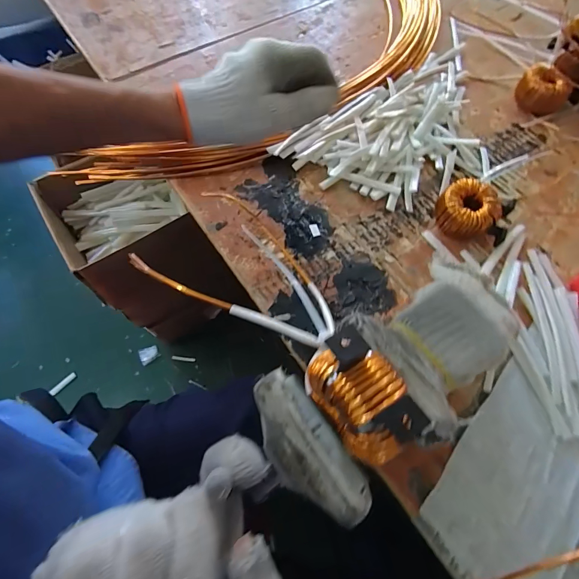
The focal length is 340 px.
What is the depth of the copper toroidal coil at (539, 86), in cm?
53.7
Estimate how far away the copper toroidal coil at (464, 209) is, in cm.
43.2
